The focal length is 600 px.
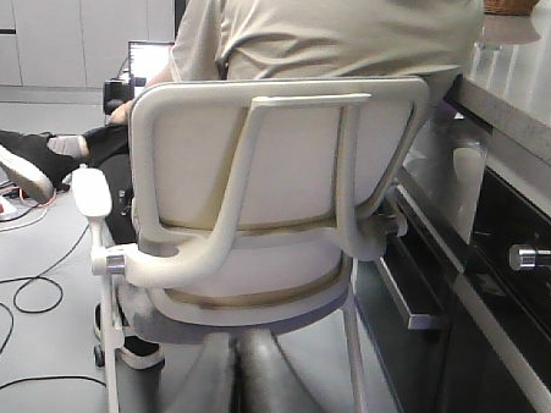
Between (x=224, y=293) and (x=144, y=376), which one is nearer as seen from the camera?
(x=224, y=293)

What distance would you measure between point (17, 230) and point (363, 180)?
65.81 inches

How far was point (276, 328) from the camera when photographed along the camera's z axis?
1.02 m

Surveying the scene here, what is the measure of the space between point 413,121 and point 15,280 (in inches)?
57.71

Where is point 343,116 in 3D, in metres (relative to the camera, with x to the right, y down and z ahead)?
(0.088, -0.116, 0.791)

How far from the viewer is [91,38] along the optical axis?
11.858 feet

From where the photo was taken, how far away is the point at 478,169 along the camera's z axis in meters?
0.91

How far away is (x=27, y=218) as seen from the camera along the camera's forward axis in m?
2.27

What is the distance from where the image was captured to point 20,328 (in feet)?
5.38

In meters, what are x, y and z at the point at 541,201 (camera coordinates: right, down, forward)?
(0.306, -0.006, 0.722)

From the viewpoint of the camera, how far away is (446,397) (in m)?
1.13

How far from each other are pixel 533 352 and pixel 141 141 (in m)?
0.54

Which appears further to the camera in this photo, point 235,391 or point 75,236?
point 75,236

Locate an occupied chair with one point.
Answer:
(264, 187)

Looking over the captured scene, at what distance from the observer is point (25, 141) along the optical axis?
4.366 ft

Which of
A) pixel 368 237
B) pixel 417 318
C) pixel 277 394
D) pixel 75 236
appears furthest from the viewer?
pixel 75 236

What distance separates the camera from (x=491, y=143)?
33.48 inches

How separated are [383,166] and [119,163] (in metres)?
0.62
